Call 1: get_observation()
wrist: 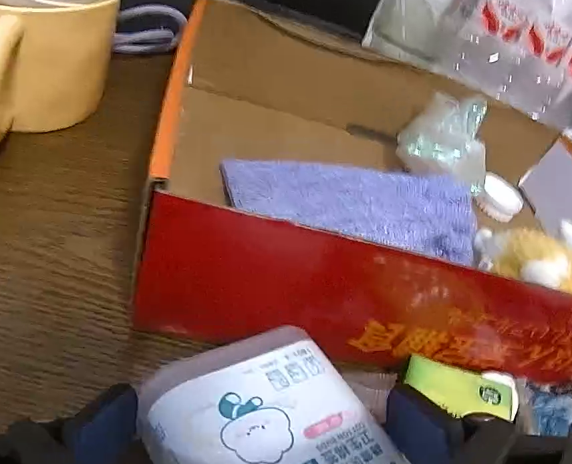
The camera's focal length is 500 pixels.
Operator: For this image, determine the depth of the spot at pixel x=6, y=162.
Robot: 23.3 cm.
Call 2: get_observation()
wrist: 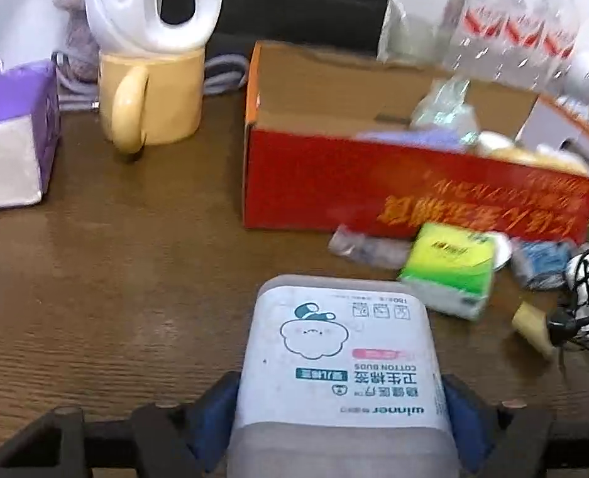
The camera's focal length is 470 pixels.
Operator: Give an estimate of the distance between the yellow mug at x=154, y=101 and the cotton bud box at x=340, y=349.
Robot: 30.3 cm.
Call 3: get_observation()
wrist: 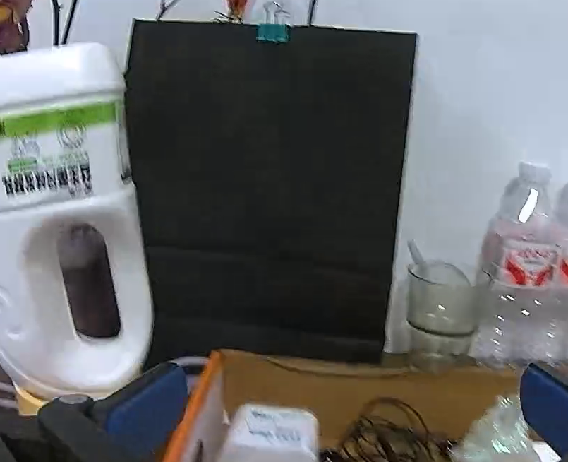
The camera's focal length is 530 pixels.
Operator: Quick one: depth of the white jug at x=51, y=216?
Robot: 28.3 cm.
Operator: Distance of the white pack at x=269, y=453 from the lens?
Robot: 32.7 cm.
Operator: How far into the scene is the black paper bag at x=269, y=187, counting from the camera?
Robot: 44.9 cm.
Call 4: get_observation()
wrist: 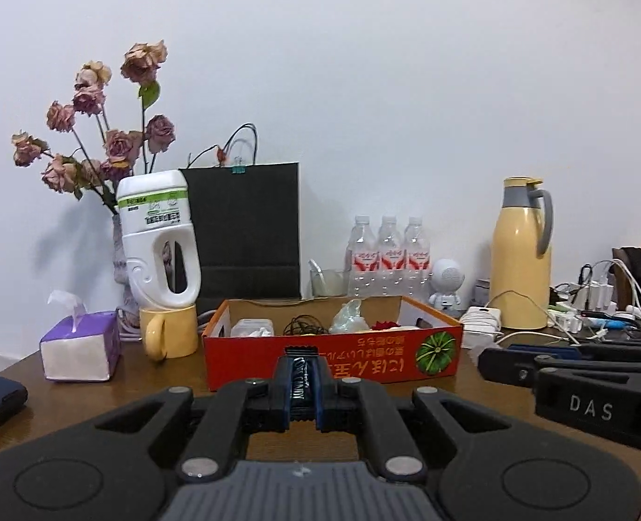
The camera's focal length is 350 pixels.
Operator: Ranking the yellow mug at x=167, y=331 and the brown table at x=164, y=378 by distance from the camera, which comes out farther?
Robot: The yellow mug.
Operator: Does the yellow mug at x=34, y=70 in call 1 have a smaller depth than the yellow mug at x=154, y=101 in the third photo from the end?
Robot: Yes.
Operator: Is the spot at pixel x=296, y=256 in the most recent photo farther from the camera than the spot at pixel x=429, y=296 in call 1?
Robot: Yes.
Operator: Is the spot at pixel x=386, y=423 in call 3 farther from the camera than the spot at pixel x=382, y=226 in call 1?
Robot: Yes.
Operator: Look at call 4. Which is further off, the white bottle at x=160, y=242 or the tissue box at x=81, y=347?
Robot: The white bottle.
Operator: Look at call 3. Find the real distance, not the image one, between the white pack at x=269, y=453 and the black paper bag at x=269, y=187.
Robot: 22.0 cm.
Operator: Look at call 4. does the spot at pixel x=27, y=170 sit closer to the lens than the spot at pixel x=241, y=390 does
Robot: No.
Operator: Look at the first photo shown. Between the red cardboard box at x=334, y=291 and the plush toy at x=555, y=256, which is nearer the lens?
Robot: The red cardboard box.
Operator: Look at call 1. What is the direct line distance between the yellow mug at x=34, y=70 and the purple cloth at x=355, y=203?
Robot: 18.7 cm.
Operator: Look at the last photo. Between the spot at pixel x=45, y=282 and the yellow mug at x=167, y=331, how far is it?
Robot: 58.0 cm.
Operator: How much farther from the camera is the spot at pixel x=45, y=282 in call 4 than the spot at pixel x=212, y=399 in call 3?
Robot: 36.6 cm.
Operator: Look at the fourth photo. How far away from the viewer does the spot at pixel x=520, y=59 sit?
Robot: 80.8 cm.
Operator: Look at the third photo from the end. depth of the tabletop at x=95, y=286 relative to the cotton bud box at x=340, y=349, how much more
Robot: 11.2 cm.
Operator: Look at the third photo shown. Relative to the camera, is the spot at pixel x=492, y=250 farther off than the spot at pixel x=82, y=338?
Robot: Yes.
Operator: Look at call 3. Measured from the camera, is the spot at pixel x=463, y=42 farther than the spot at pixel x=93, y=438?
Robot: Yes.
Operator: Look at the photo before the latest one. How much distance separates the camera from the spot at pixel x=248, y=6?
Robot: 46.4 cm.
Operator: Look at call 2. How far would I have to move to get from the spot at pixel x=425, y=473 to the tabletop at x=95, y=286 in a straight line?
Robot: 20.6 cm.
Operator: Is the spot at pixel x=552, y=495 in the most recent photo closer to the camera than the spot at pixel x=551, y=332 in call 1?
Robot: Yes.
